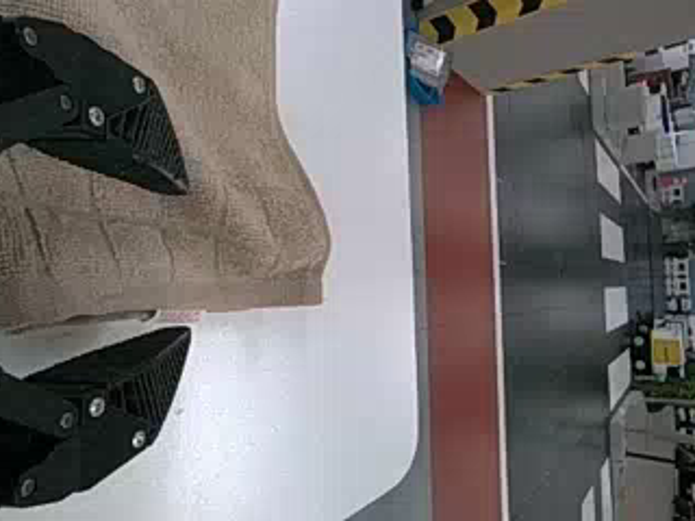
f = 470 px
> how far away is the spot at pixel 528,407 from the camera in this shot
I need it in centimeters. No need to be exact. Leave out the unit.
317
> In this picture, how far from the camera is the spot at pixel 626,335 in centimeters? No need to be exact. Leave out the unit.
681
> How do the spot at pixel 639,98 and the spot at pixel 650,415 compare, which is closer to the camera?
spot at pixel 639,98
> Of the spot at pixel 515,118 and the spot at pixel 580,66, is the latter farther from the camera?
nope
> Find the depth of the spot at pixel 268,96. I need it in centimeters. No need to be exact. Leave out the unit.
26
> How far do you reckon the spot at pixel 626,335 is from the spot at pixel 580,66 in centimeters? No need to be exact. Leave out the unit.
571
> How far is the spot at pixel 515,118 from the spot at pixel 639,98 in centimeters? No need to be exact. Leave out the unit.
352
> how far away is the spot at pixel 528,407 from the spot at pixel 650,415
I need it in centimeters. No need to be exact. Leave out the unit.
574
